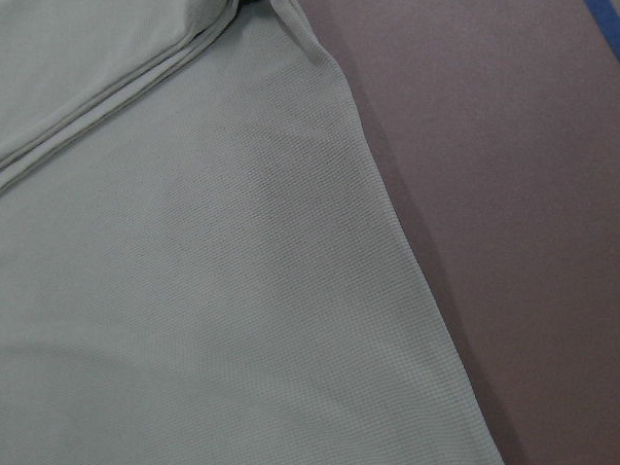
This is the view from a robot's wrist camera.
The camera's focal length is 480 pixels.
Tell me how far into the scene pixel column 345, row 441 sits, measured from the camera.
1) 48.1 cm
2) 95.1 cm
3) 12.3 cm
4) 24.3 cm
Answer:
4
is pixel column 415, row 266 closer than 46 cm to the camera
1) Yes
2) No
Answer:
1
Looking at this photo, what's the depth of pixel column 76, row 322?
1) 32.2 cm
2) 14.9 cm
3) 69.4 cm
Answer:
1
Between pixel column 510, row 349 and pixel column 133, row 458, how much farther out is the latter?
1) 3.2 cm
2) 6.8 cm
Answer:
2
